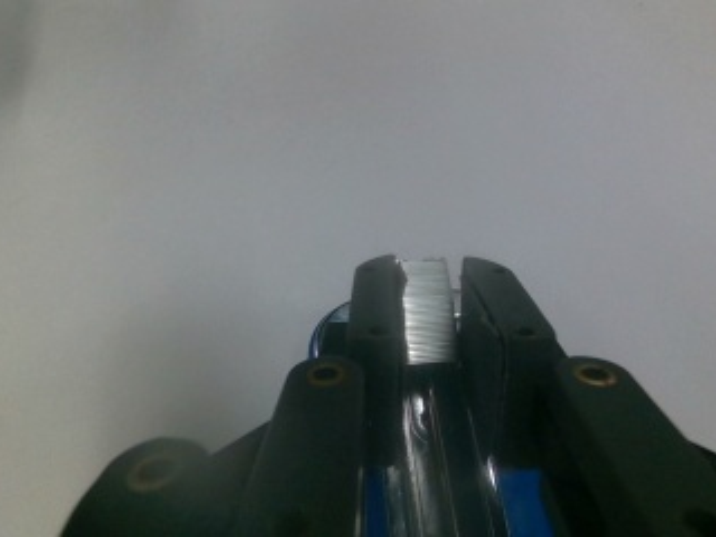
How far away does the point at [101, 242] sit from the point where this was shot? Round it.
about 17 cm

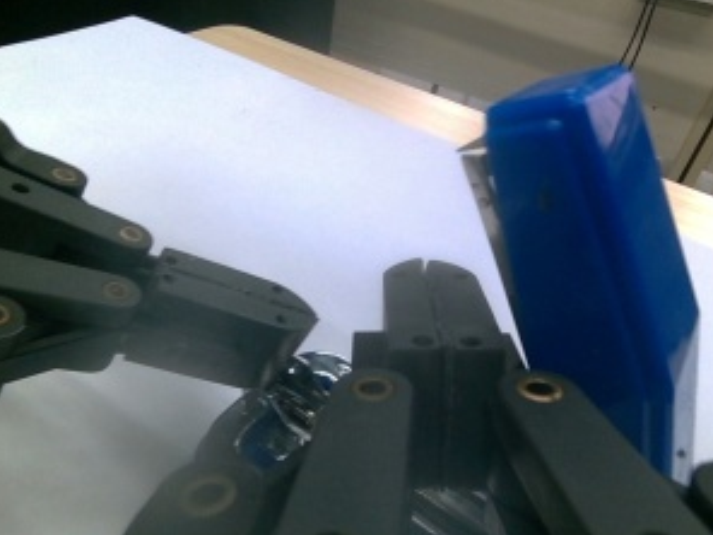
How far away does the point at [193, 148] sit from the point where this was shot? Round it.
about 28 cm

